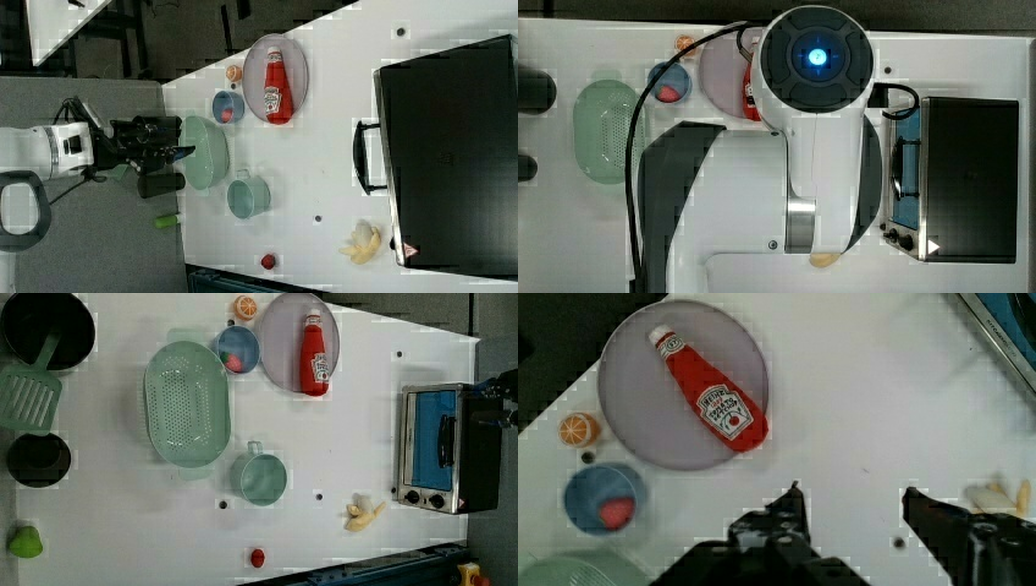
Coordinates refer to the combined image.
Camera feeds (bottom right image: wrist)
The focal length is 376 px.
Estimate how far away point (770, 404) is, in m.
0.555
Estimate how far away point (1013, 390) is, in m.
0.564
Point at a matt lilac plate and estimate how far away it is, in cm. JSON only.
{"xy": [640, 426], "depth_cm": 54.1}
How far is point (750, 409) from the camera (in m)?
0.496
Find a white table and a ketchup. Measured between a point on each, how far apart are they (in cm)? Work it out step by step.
White table: at (885, 415), depth ≈ 56.5 cm
Ketchup: at (710, 403), depth ≈ 49.5 cm
Gap in the image plane ≈ 24.9 cm
Depth gap = 56.5 - 49.5 = 7.0 cm
Straight-line distance = sqrt(gap in the image plane^2 + depth gap^2) = sqrt(24.9^2 + 7.0^2) = 25.9 cm
